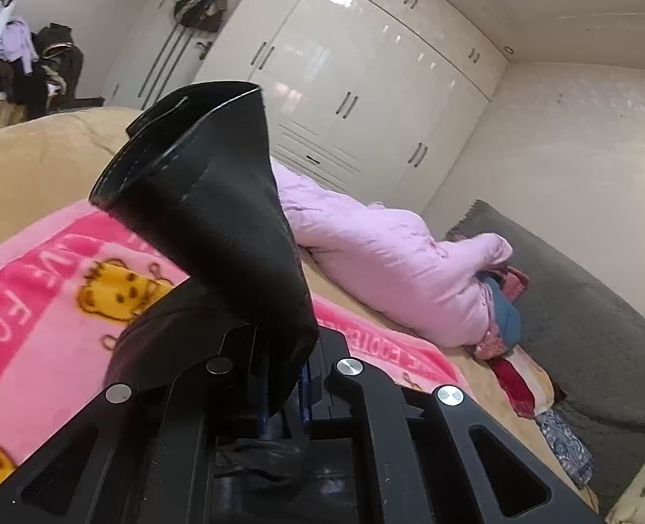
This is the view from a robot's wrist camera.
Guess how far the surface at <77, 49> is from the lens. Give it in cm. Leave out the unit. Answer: 127.8
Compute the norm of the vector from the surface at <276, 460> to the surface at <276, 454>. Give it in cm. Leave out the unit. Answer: 0.7
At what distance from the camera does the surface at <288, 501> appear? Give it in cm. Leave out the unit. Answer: 28.9
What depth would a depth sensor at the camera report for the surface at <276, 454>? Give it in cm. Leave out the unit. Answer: 31.4
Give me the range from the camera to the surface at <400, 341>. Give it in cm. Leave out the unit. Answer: 83.2
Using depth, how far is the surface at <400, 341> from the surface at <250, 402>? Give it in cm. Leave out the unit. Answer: 81.0
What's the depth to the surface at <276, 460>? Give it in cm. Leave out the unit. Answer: 30.8
